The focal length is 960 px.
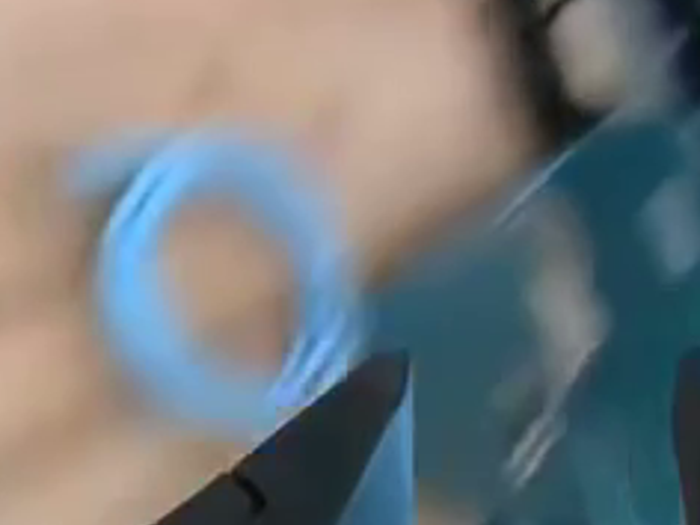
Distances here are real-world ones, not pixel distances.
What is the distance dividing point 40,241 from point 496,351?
0.204 metres

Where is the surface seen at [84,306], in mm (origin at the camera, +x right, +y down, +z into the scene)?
(-102, 17, 390)

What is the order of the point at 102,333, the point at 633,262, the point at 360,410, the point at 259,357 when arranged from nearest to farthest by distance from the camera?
1. the point at 360,410
2. the point at 102,333
3. the point at 259,357
4. the point at 633,262

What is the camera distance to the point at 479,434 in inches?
18.36

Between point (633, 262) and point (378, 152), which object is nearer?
point (378, 152)

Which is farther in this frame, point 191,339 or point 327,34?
point 327,34

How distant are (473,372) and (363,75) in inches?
7.60

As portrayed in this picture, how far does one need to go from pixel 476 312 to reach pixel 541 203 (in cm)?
17.5

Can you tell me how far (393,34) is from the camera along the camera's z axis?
0.582 meters

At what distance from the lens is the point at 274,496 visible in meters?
0.073

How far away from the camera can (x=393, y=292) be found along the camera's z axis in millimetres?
490

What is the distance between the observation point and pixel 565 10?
2.339ft

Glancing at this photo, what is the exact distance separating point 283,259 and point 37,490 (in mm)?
163

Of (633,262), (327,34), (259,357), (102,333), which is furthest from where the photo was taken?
(633,262)

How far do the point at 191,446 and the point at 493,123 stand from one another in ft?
1.108

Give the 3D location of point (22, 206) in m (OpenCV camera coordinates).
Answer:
(-0.123, -0.022, 0.377)

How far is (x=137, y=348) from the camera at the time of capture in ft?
1.331

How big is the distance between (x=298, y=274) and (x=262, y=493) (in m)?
0.410

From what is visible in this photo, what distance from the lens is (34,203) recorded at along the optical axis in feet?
1.247

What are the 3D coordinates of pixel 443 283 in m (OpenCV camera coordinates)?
(0.046, 0.010, 0.466)

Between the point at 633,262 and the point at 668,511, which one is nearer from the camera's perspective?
the point at 668,511

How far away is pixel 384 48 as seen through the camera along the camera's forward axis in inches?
22.48

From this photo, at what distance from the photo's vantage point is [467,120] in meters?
0.628
